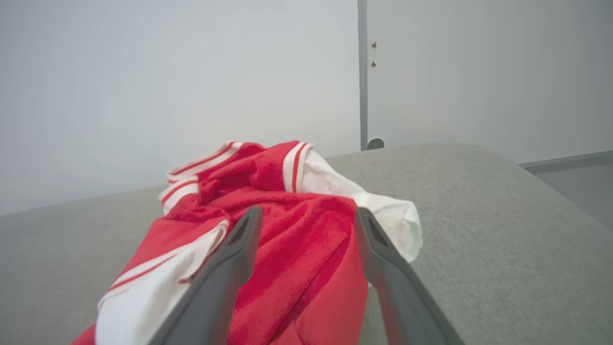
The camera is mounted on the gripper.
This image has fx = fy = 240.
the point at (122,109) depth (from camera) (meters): 0.487
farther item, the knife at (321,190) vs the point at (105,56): no knife in this image
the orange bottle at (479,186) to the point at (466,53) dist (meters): not in this picture
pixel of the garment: (267,177)
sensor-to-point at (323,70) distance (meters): 0.484
